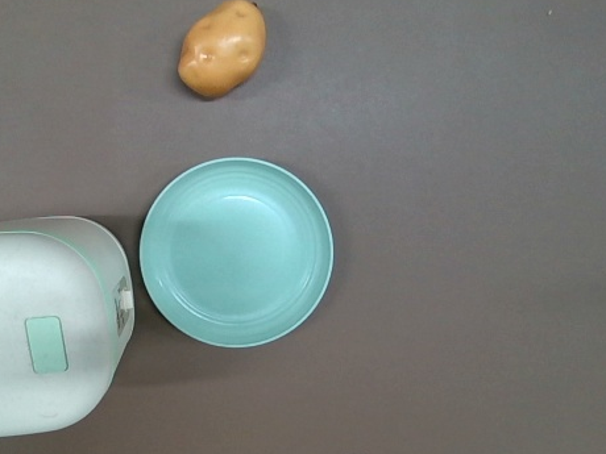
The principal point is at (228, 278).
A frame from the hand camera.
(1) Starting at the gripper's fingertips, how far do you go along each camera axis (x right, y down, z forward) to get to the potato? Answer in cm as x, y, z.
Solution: (0.6, -25.8, 29.6)
